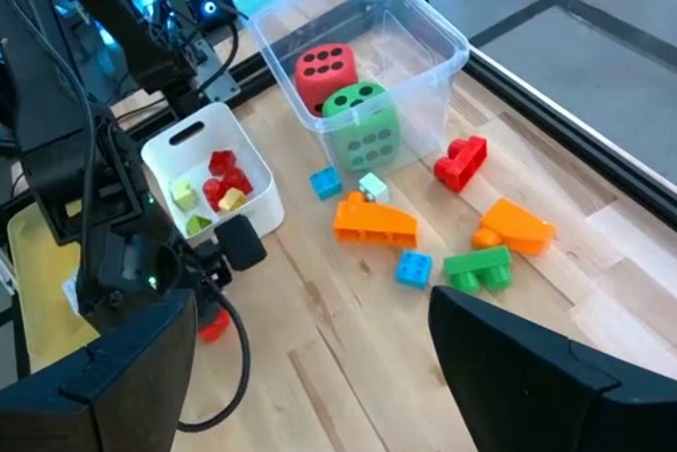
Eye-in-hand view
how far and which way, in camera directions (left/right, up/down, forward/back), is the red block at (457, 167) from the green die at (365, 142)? right by 0.11 m, down by 0.03 m, forward by 0.01 m
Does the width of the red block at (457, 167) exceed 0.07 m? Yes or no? no
